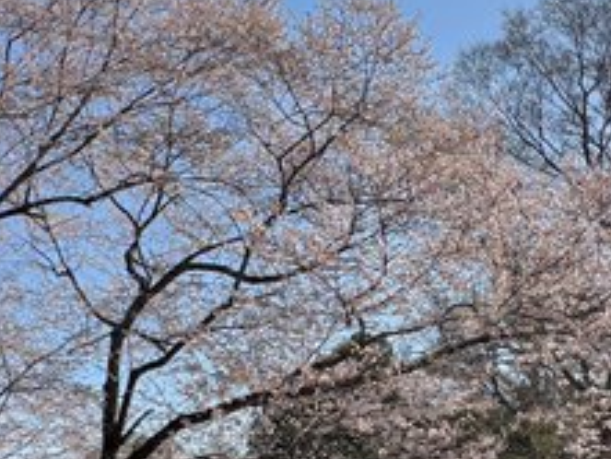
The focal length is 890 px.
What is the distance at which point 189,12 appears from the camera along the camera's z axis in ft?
19.6

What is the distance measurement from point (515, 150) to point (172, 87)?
9600 millimetres

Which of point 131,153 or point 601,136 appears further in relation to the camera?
point 601,136

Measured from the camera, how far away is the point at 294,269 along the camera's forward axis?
5.70 m

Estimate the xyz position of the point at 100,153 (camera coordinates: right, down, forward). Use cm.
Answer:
(-139, -52, 598)

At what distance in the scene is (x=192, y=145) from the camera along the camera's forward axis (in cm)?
611

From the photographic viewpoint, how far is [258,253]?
581 centimetres

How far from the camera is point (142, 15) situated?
19.7ft

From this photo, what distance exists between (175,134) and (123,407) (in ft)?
6.29

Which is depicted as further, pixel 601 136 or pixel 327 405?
pixel 601 136

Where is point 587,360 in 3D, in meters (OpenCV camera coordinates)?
(1.91, 0.89, 6.15)

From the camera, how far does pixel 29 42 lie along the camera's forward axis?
19.0 ft

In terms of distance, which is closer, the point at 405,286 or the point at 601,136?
the point at 405,286

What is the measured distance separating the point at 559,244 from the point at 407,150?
1153 mm

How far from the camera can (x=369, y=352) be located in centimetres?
568

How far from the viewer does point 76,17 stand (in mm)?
5808

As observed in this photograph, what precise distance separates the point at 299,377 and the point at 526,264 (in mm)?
1622

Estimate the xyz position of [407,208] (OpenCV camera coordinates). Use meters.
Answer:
(0.66, -0.14, 5.83)

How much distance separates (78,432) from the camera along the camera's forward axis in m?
6.23

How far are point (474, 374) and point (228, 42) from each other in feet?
9.13

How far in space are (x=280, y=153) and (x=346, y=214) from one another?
645 millimetres
